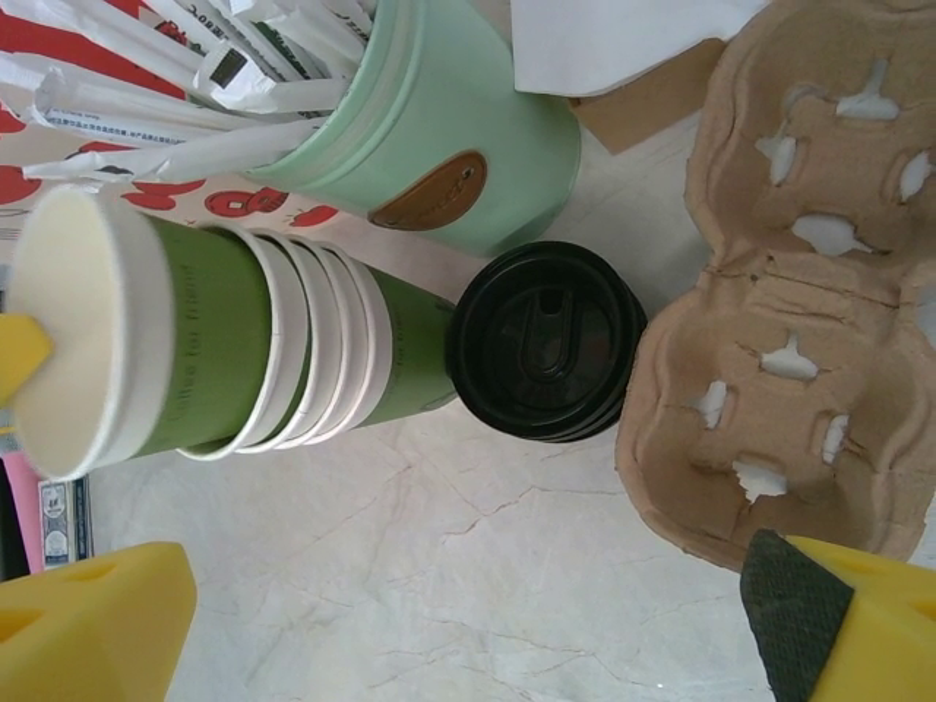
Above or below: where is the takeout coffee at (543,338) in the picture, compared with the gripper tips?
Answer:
above
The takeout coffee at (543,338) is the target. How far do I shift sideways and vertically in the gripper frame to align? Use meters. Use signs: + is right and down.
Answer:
(0.038, 0.046)
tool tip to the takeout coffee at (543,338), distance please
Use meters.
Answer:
0.197
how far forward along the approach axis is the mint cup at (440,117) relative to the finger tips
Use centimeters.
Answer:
15.7
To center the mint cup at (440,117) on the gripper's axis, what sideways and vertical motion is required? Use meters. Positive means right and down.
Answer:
(-0.010, -0.057)
